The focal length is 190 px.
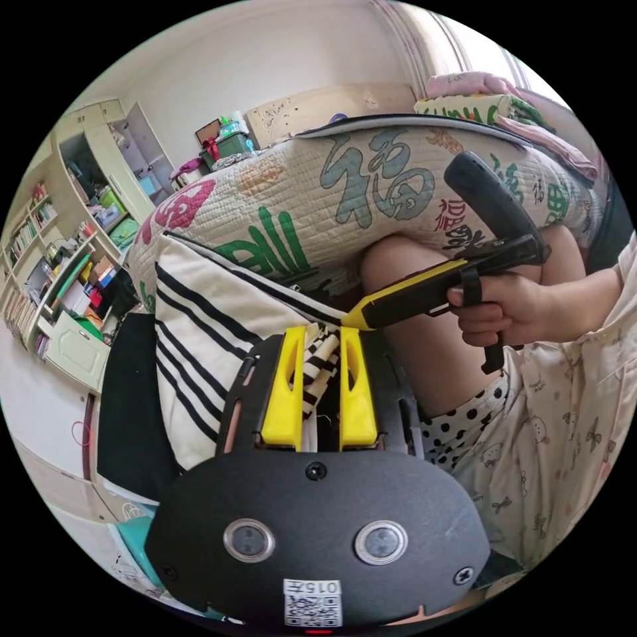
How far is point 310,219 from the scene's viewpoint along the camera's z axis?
23.1cm

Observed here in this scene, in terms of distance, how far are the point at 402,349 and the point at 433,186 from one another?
10.73 inches

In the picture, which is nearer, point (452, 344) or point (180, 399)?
point (180, 399)

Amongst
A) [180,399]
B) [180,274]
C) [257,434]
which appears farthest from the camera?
[180,274]

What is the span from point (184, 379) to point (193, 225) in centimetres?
22.0

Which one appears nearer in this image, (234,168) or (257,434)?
(257,434)

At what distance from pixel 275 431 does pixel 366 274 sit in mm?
313

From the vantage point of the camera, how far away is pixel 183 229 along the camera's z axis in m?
0.218

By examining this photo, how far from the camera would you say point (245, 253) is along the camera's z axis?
0.811ft

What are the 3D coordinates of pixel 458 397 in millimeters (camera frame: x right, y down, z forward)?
(214, 113, 235)

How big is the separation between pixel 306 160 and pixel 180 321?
0.276 meters

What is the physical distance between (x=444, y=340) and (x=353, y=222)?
224 mm

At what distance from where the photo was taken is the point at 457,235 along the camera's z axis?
0.288 metres

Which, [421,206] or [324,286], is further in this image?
[324,286]

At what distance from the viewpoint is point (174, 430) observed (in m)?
0.144

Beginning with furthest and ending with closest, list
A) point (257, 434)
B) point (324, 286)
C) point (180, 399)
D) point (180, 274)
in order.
1. point (324, 286)
2. point (180, 274)
3. point (180, 399)
4. point (257, 434)

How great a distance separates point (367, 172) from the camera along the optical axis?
0.206 metres

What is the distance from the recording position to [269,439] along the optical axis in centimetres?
6.0

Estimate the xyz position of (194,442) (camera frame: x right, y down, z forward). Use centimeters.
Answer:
(-13.3, 12.1, 14.2)

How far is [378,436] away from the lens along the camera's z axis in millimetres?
61

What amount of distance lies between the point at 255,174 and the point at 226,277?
0.527ft

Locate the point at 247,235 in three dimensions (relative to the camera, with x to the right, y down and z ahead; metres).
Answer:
(-0.105, -0.125, 0.232)

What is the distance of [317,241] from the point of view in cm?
25.3
